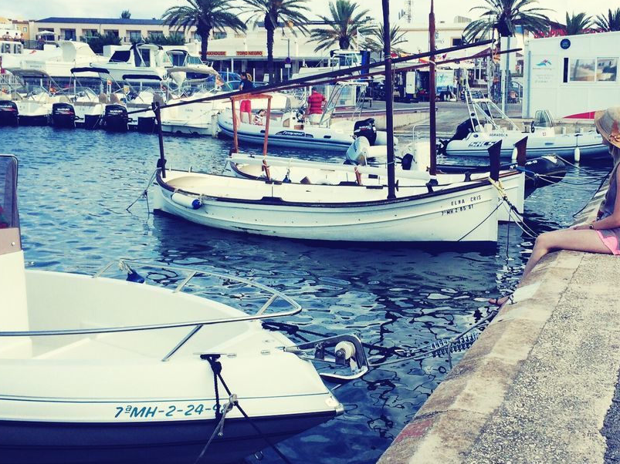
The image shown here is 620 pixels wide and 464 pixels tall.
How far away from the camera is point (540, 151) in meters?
26.3

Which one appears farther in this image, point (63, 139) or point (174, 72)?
point (174, 72)

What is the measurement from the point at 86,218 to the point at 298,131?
49.1ft

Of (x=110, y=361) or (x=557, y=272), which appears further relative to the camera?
(x=557, y=272)

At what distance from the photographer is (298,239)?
1566 centimetres

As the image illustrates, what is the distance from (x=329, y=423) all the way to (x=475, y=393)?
118 inches

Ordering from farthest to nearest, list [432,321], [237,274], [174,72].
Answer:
[174,72]
[237,274]
[432,321]

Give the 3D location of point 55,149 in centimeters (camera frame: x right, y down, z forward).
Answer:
(-1134, -371, 3521)

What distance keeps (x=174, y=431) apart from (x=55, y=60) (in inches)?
2514

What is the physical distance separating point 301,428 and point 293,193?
12.1 m

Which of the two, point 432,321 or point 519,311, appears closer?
point 519,311

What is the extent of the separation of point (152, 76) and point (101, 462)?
49577 millimetres

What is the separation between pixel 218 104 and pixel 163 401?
138 feet

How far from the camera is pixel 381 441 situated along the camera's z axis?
23.5 feet

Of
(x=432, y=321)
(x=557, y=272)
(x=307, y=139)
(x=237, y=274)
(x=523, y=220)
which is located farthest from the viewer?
(x=307, y=139)

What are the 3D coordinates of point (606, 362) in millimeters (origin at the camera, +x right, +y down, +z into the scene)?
(2052, 908, 5201)

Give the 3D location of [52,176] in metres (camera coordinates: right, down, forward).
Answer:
(-8.63, -1.88, 26.59)

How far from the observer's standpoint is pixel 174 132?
4462 cm

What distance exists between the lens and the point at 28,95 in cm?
4961

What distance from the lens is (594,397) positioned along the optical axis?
4658mm

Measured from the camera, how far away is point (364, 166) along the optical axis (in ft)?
63.4

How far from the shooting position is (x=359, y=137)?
73.9 feet

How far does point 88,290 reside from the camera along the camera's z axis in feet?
25.8
